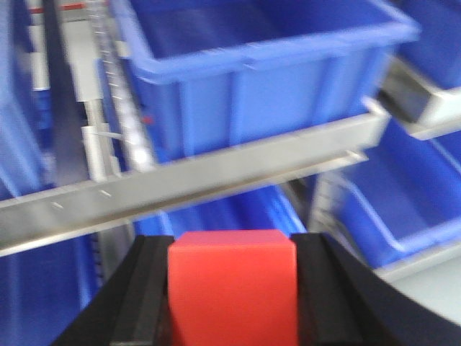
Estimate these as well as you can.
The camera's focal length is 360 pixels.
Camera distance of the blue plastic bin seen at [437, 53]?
62.0 centimeters

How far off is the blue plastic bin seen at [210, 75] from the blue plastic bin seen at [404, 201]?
92.4 centimeters

